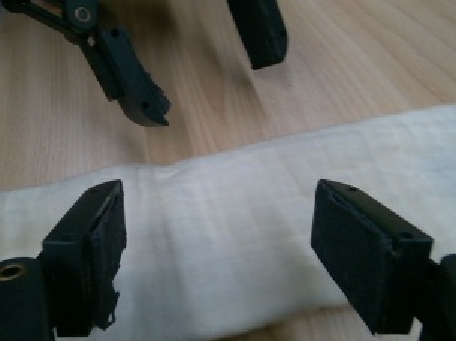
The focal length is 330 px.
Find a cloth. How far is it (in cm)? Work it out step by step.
Pixel: (220, 272)
Endpoints: (218, 155), (250, 328)
Apparent size = sqrt((250 - 218)^2 + (328 - 155)^2) = 176 px
Actual size ≈ 7.3 cm
Distance = focal length * actual size / apparent size = 330 * 7.3 / 176 = 13.7 cm
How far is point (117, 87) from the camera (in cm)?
12.1
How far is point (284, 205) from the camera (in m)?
0.136
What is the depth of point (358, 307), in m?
0.075
